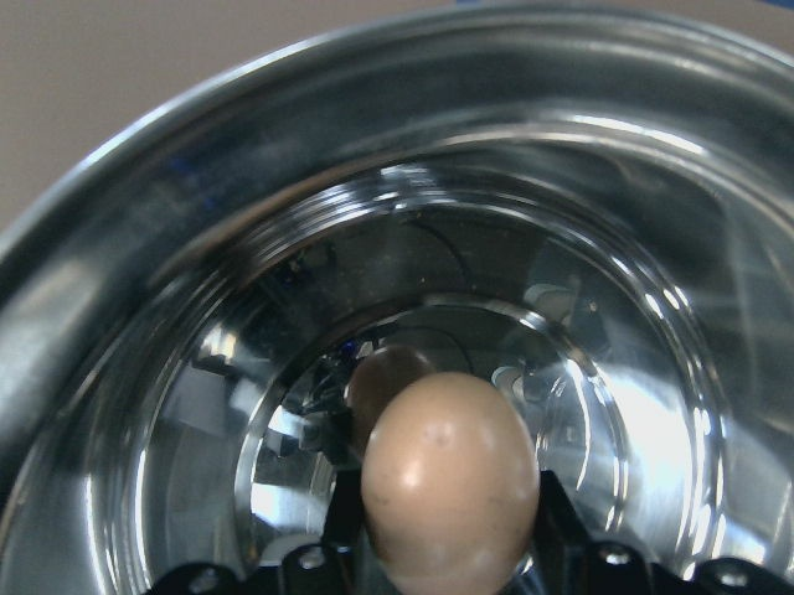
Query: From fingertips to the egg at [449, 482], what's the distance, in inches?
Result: Roughly 1.6 inches.
